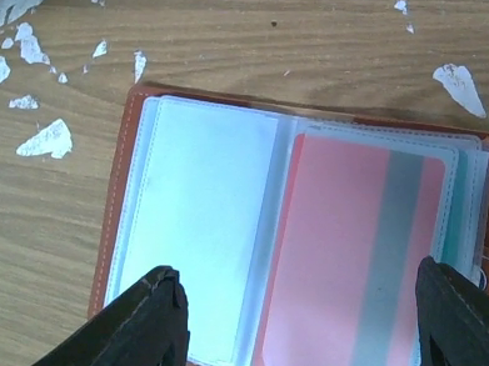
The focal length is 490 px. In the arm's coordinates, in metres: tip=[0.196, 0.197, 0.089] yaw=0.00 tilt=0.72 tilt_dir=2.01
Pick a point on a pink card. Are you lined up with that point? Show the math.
Pink card: pixel (338, 329)
Where the gripper would land if lowered straight down: (372, 264)
Offset right in the picture ≈ -0.013 m
Offset up in the picture ≈ -0.021 m
Picture right, in the arm's axes = (cos(yaw), sin(yaw)) = (cos(0.00), sin(0.00)) = (1.000, 0.000)
Picture up, in the arm's axes = (-sin(yaw), cos(yaw)) = (0.000, 1.000)
Move = offset right × picture right + offset up × picture up = -0.013 × (1.000, 0.000) + (-0.021) × (0.000, 1.000) = (-0.013, -0.021) m
Goal = tip + move = (0.196, 0.197) + (-0.013, -0.021) = (0.183, 0.176) m
Length of the move = √((-0.013)² + (-0.021)²) = 0.025 m
Lined up (within 0.02 m)? 0.025 ≥ 0.02, so no
